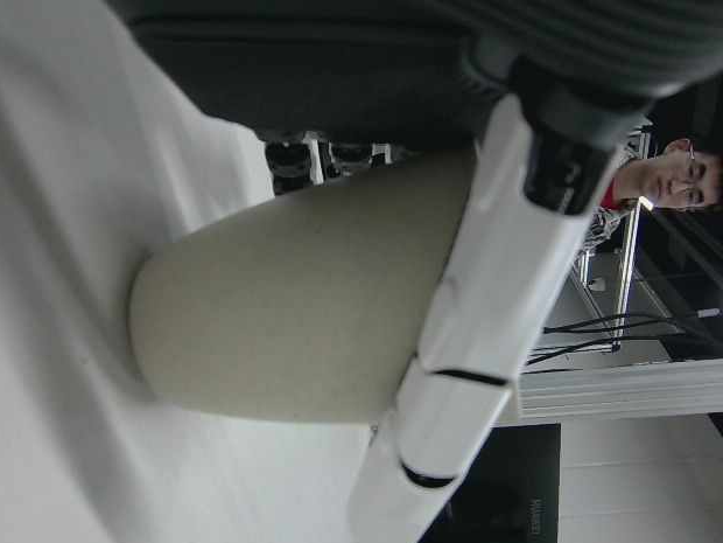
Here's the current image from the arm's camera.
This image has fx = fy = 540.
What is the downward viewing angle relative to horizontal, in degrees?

6 deg.

